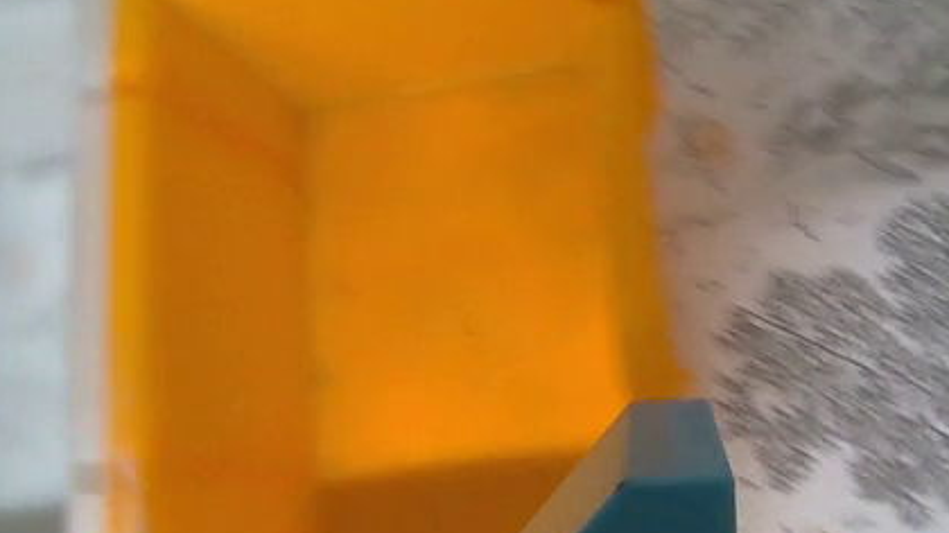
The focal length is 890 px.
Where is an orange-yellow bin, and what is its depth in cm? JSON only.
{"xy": [389, 308], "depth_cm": 25.9}
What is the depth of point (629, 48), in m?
0.177
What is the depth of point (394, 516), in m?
0.248
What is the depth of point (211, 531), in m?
0.196
